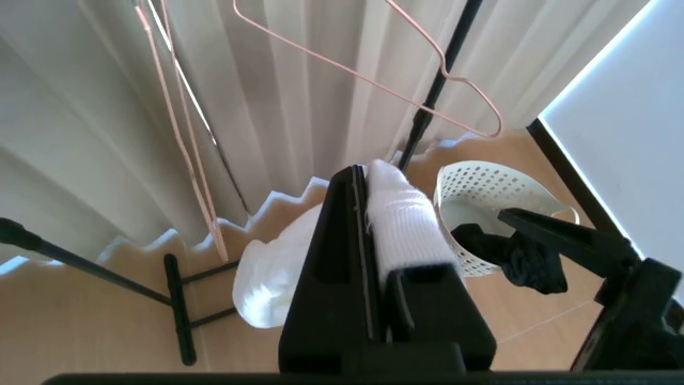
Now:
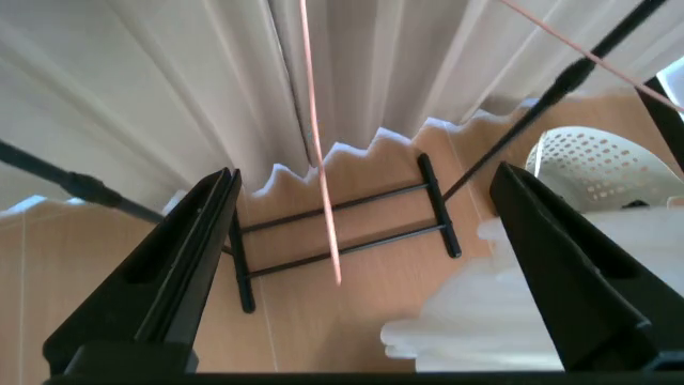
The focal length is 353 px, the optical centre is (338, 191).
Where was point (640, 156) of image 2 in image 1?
[526, 182]
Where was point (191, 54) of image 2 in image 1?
[118, 116]
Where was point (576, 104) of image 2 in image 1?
[480, 143]
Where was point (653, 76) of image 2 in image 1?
[535, 119]
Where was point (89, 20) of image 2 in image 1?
[19, 91]
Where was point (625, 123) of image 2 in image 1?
[523, 158]
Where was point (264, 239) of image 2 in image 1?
[204, 288]
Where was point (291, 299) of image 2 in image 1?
[233, 347]
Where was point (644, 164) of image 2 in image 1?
[530, 188]
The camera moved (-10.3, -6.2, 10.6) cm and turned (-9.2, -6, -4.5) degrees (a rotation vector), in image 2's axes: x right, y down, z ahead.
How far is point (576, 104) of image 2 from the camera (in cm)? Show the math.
Match in image 1: (480, 143)
Lens distortion: small
With the camera's turn undone = (480, 143) rotated by (9.2, 6, 4.5) degrees = (537, 93)
Shift in x = 537 - 576 = -39 px
Pixels from centre = 537 - 338 = 199 px
Depth = (focal length * move right - pixels from centre * move ahead) / shift = (353 * (-10.3) - 199 * 10.6) / (-39) = (-3635.9 - 2109.4) / (-39) = -5745.3 / (-39) = 147.3 cm
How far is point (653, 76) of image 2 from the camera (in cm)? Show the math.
Match in image 1: (535, 119)
Lens distortion: small
With the camera's turn undone = (535, 119) rotated by (9.2, 6, 4.5) degrees = (606, 69)
Shift in x = 606 - 653 = -47 px
Pixels from centre = 606 - 338 = 268 px
Depth = (focal length * move right - pixels from centre * move ahead) / shift = (353 * (-10.3) - 268 * 10.6) / (-47) = (-3635.9 - 2840.8) / (-47) = -6476.7 / (-47) = 137.8 cm
